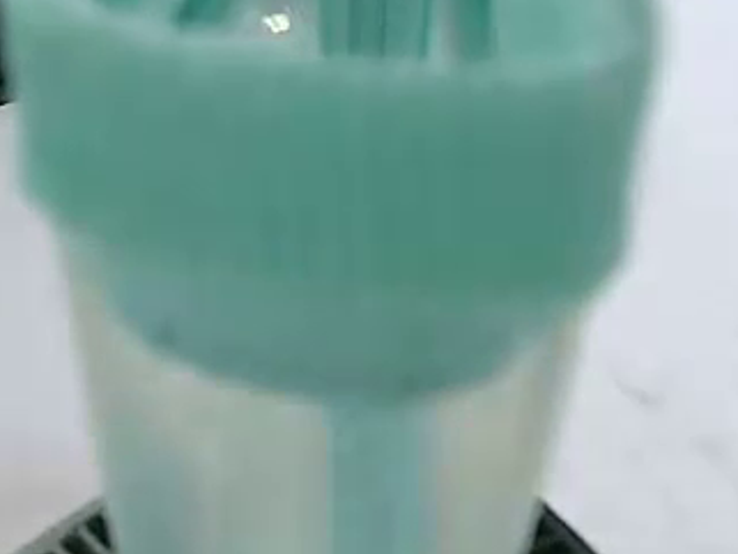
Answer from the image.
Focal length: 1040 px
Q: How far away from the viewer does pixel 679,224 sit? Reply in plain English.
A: Depth: 34.0 cm.
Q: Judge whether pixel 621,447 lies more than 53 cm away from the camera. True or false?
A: False
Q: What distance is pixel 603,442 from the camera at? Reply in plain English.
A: Roughly 27.9 cm from the viewpoint.
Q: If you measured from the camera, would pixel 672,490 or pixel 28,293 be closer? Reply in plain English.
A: Looks like pixel 672,490.
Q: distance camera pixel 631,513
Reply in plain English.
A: It's 26.4 cm away.
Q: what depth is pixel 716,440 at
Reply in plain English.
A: About 28.1 cm from the camera.
